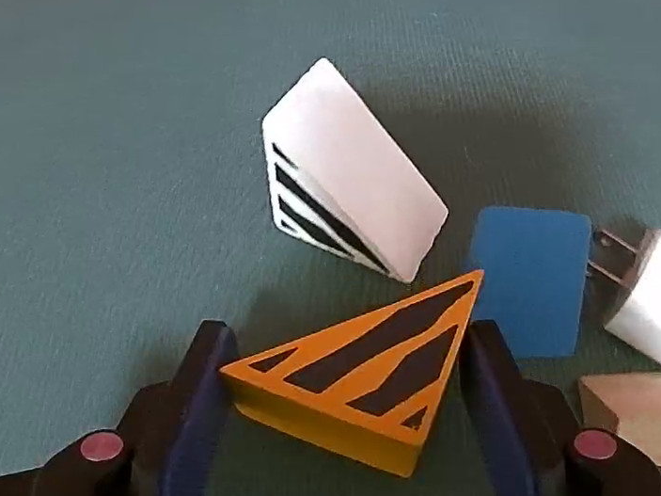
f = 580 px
**Question:** A person stands across from the camera looking straight at it. To that person, is the white rectangular block located at (347, 189) on the right or left side of the pale wooden block located at (655, 410)?
**Answer:** Right

**Question:** After mirroring the image left-to-right, is the pale wooden block located at (655, 410) on the left or right side?
**Answer:** Left

